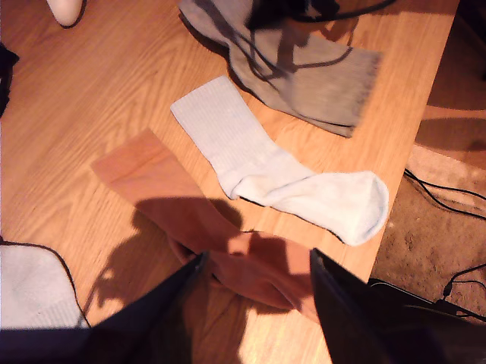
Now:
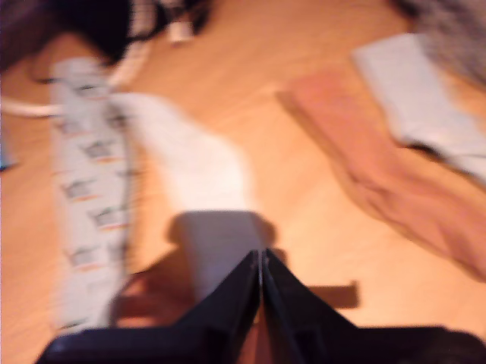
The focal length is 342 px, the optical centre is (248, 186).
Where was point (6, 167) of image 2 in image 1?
out of view
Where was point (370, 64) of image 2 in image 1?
[189, 117]
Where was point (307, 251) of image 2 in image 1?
hidden
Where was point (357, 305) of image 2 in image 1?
out of view
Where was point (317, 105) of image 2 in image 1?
[137, 180]
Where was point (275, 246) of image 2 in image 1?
hidden
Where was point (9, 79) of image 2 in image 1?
out of view
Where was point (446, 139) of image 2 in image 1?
[270, 185]
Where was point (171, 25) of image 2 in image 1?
out of view
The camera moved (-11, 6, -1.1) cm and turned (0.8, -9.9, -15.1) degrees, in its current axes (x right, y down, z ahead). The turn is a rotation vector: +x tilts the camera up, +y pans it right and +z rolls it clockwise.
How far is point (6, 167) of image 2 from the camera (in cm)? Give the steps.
Match in image 1: out of view, so can't triangulate
Estimated depth ≈ 35.0 cm
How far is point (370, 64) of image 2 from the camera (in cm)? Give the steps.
Match in image 1: (189, 117)
Lens distortion: small
Corrected for the turn = (189, 117) rotated by (-0.8, 9.9, 15.1) degrees = (267, 117)
Disparity in x = 267 - 370 = -103 px
Pixels from centre = 267 - 248 = 19 px
Depth = (focal length · move right - pixels from centre · move ahead) / disparity = (342 · (-11) - 19 · (-1.1)) / (-103) = (-3762 - (-20.9)) / (-103) = -3741.1 / (-103) = 36.3 cm
